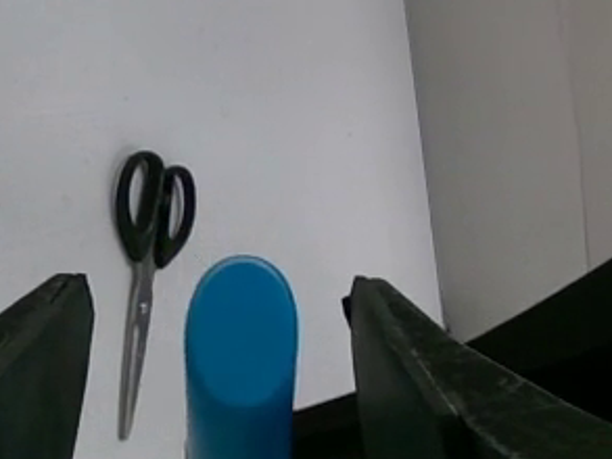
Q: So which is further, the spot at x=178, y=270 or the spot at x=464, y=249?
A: The spot at x=464, y=249.
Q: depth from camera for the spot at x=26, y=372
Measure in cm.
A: 10.7 cm.
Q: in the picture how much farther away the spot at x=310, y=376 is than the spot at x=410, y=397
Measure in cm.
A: 53.1 cm.
